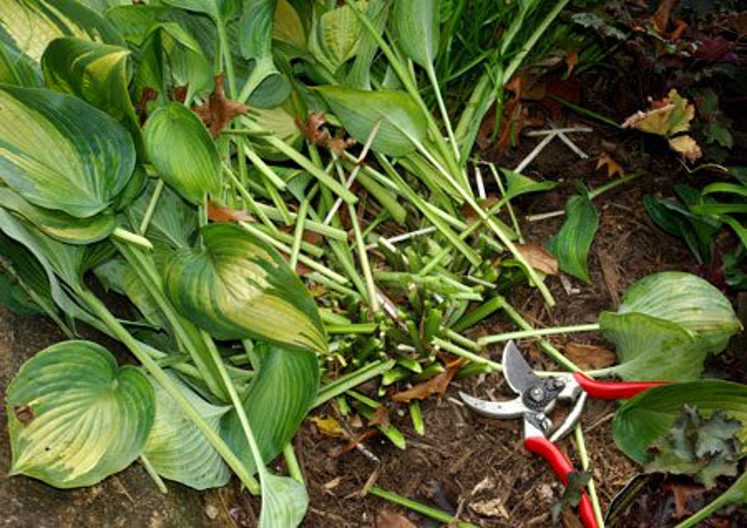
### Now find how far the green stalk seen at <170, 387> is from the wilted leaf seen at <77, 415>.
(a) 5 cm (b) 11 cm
b

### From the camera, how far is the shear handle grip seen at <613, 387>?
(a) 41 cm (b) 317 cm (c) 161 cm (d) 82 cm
c

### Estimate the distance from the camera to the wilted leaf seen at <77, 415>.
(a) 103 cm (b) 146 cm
b

